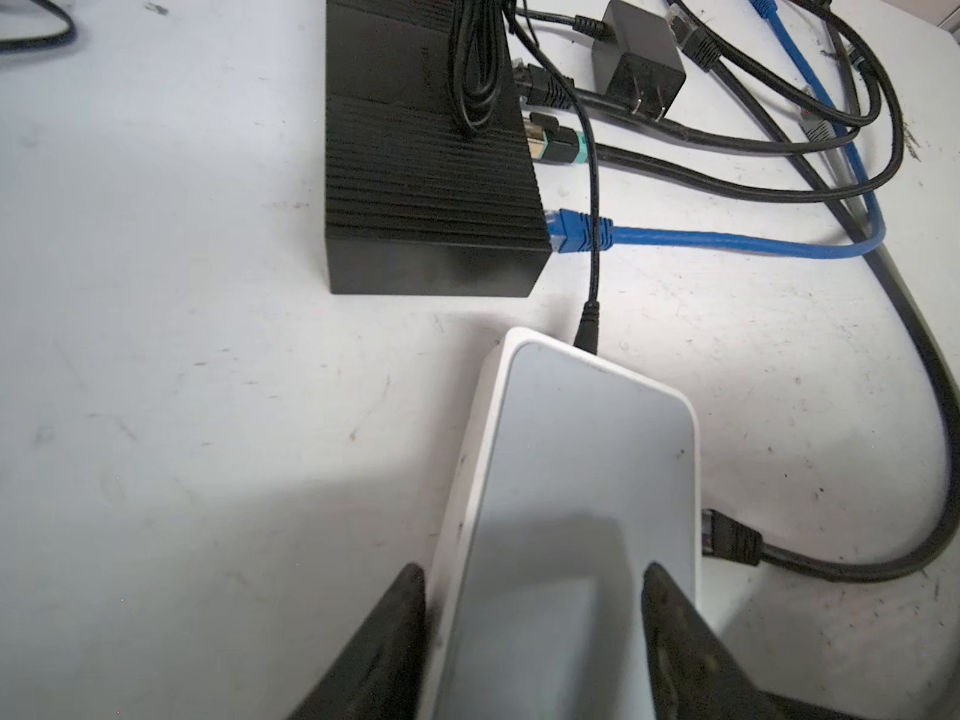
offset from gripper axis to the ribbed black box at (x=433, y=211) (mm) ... left: 27; up: 69
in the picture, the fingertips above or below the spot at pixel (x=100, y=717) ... above
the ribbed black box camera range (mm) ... 118
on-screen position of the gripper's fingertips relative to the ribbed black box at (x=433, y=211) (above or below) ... below
